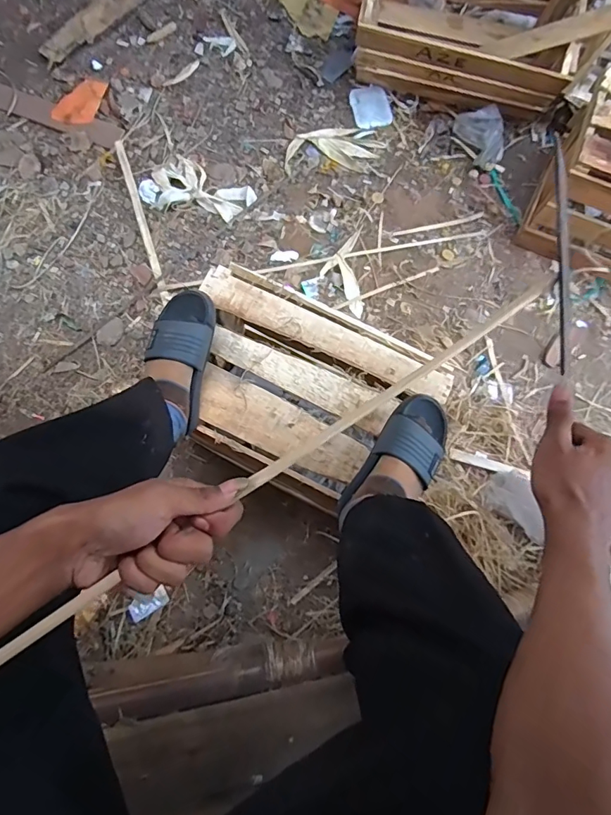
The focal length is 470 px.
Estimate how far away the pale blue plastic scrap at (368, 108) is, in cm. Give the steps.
Opposite edges: (364, 86), (376, 129)
Physical span ≈ 14.9 cm
Span in pixels = √((376 - 364)² + (129 - 86)²) = 45 px
Distance from the camera = focal length × physical span / span in pixels = 470 × 14.9 / 45 = 155.6 cm
